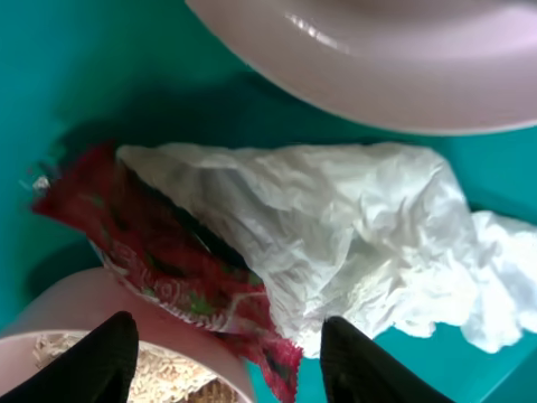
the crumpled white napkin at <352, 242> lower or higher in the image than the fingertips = Higher.
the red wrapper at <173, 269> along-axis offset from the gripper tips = 1 inch.
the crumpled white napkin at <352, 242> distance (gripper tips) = 2 inches.
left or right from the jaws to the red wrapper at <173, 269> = Left.
